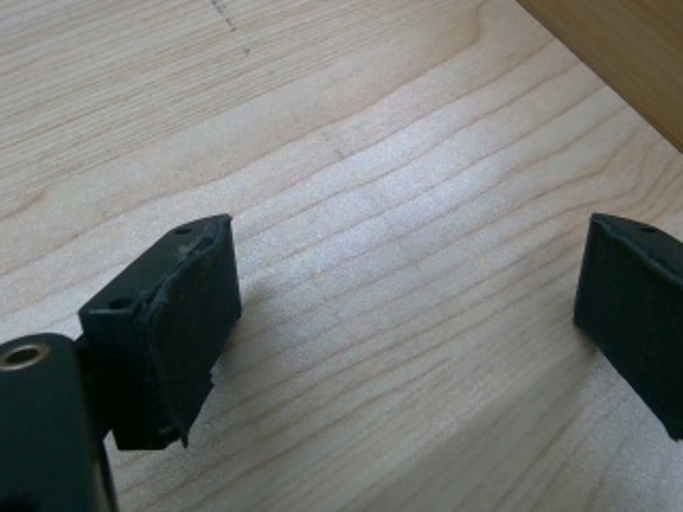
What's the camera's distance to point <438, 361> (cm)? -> 9.6
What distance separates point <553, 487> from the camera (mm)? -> 84
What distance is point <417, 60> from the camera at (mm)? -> 132
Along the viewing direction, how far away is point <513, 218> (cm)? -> 10.8
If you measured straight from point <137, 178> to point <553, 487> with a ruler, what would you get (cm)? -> 11.6
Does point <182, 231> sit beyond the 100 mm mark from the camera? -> No.
